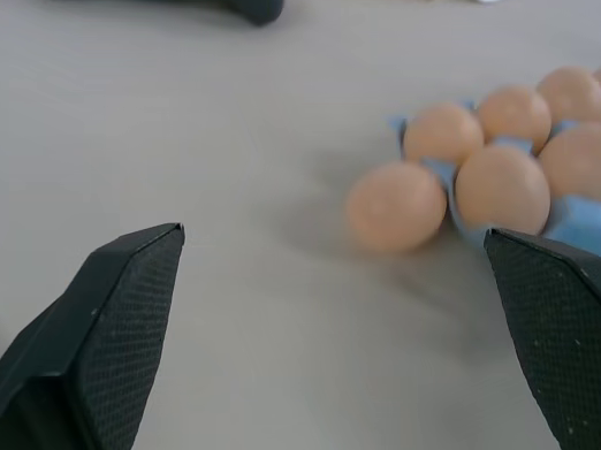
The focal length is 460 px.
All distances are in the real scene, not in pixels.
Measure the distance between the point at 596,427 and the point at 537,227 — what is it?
0.124 metres

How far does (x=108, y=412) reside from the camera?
0.216 feet

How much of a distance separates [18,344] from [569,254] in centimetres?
8.6

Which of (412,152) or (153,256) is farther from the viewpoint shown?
(412,152)

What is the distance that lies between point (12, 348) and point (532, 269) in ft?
0.282

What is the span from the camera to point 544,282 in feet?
0.263

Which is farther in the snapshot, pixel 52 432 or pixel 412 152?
pixel 412 152

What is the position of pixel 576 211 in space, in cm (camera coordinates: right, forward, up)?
(11.2, 18.1, 0.6)

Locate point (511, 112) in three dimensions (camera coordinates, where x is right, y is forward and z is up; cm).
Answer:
(10.2, 21.4, 5.4)

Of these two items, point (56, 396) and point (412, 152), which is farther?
point (412, 152)

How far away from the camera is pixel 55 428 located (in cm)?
5.9

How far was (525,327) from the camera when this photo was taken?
8.7 cm

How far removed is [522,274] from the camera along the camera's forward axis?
89mm

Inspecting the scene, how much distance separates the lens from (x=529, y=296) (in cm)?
8.5

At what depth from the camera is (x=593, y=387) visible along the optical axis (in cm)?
6.6

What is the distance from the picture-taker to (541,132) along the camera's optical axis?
215mm
